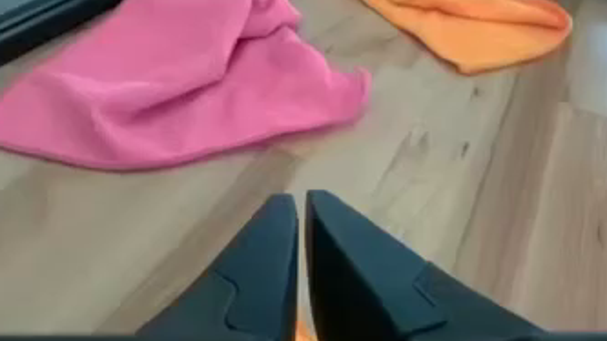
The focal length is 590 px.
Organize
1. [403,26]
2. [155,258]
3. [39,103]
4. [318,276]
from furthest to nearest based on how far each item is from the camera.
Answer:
1. [403,26]
2. [39,103]
3. [155,258]
4. [318,276]

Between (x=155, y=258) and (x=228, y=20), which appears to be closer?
(x=155, y=258)

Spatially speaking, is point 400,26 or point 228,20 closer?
point 228,20

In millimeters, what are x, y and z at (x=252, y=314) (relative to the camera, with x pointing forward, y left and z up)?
(63, 6, -15)

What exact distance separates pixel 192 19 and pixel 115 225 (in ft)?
0.642

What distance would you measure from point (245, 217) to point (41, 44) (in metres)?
0.230

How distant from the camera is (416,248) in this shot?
0.321 m

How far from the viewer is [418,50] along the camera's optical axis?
49.8 centimetres

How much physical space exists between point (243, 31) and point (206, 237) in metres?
0.194

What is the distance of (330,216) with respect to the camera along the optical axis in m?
0.095

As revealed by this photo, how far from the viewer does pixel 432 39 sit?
510mm

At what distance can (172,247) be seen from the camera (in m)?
0.295

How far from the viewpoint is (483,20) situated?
0.553m

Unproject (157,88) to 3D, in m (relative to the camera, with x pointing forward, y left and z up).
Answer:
(0.366, 0.093, 0.052)

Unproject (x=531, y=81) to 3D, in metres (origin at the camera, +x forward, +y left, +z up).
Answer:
(0.484, -0.180, 0.072)

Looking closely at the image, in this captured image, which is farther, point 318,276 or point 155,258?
point 155,258

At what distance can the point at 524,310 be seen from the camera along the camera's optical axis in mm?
301

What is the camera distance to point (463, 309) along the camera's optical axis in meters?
0.067

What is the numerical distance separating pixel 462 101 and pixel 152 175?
237mm

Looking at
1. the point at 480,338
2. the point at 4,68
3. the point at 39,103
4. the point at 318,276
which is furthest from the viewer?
the point at 4,68

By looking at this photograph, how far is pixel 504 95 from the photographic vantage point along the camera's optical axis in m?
0.459

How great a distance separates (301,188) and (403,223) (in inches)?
2.34

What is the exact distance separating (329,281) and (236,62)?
349 mm
